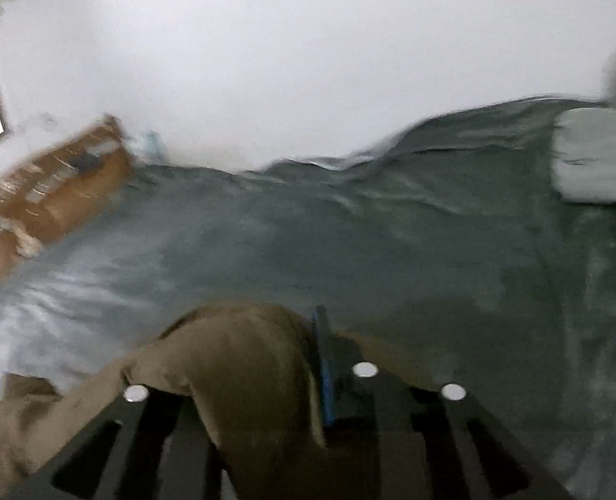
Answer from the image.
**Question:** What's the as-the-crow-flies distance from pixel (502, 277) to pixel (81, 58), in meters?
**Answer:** approximately 2.431 m

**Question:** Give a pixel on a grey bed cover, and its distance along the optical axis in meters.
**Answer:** (384, 250), 0.405 m

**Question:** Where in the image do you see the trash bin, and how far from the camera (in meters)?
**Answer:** I can't see the trash bin here.

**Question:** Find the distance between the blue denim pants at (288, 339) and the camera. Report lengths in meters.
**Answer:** I can't see the blue denim pants here.

